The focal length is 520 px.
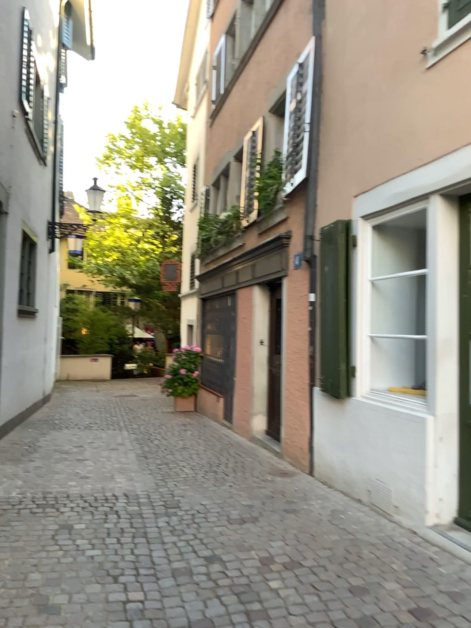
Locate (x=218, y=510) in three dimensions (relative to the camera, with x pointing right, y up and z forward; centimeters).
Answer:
(-12, -154, 395)

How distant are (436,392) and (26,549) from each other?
2773 millimetres

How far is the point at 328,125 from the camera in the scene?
15.8 ft

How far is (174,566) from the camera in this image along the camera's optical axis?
2980mm

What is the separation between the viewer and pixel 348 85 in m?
4.59

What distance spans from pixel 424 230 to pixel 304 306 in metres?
1.32

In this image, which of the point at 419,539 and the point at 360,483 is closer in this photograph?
the point at 419,539

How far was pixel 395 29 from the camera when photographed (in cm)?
399

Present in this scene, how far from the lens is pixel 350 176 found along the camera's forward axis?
14.6ft

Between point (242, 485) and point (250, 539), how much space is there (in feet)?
4.04

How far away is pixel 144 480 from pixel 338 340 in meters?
2.15

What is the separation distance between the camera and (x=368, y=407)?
13.6ft

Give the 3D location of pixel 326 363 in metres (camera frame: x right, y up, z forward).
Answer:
(0.83, -0.51, 4.72)

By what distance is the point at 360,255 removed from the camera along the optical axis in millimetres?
4395

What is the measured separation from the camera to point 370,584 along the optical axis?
2.78 m

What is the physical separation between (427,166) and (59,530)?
348cm

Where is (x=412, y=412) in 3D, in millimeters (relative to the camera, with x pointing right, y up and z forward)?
(1247, -737, 3660)

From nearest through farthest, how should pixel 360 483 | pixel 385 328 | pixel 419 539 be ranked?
1. pixel 419 539
2. pixel 360 483
3. pixel 385 328

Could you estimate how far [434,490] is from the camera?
3.48m

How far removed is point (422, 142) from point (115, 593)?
11.0 feet

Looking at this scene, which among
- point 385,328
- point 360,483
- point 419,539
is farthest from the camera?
point 385,328
